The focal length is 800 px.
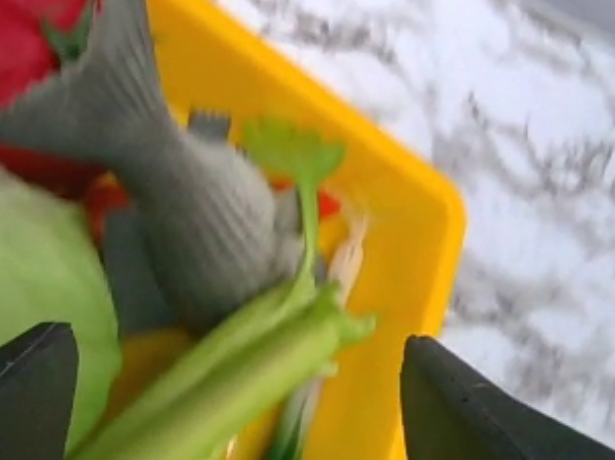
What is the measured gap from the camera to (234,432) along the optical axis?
27.3 centimetres

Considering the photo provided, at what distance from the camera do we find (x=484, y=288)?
0.465m

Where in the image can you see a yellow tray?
(392, 371)

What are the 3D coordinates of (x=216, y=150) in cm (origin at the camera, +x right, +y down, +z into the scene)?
(-2.9, -2.4, 24.7)

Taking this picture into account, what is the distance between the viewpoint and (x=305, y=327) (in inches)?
11.22

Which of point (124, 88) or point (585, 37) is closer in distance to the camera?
point (124, 88)

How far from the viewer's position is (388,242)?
37.8cm

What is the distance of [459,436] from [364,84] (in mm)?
341

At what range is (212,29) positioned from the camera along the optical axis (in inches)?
11.66

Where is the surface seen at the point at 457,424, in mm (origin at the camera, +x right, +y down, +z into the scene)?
(20, 26, 107)

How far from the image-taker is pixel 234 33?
0.302 m

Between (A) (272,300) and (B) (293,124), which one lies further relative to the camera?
(B) (293,124)

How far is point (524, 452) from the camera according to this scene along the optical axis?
9.0 cm

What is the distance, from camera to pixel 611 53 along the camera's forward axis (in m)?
0.592

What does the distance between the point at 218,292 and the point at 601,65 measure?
1.350 ft

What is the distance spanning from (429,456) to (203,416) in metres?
0.152

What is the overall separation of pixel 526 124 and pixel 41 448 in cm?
44.0

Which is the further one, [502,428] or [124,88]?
[124,88]
